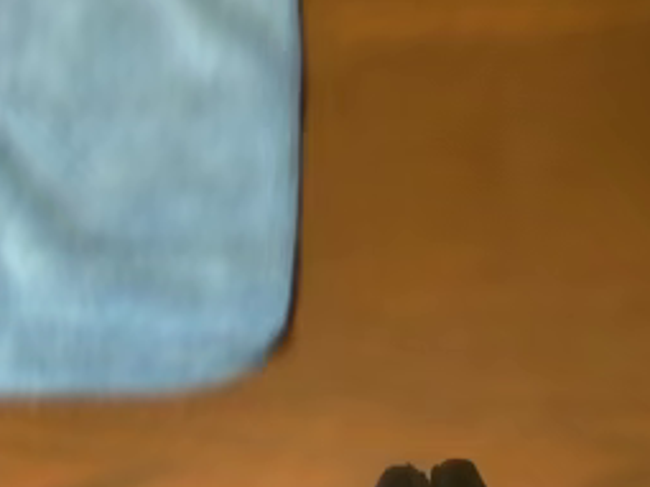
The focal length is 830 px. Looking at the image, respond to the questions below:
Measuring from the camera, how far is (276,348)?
1.124 ft

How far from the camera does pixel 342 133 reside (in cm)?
36.1

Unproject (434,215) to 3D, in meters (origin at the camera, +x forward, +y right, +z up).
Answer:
(0.337, 0.046, 0.012)

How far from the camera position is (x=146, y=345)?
1.176 feet

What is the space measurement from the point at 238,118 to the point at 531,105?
13.0 centimetres

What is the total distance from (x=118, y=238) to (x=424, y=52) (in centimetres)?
15.8

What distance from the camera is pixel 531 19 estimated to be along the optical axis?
0.347 metres

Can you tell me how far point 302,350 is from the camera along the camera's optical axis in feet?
1.113

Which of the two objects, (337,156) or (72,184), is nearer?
(337,156)

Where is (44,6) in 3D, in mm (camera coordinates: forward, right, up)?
(431, -140, 120)

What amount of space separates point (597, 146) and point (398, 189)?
0.083 metres

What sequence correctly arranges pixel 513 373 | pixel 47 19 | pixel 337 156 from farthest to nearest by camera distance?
pixel 47 19, pixel 337 156, pixel 513 373

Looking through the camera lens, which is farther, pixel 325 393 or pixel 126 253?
pixel 126 253

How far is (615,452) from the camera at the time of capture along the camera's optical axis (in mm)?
290

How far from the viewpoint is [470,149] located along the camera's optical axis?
1.115ft

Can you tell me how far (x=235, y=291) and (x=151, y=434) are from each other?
0.219 feet

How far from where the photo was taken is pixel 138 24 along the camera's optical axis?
1.342 feet

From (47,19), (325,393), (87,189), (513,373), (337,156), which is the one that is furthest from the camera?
(47,19)

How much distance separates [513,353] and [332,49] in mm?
159

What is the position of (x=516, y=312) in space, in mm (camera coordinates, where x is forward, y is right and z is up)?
(316, 75, -27)

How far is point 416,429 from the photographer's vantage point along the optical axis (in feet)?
1.035

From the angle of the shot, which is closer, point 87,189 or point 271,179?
point 271,179

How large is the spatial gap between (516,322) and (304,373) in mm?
87
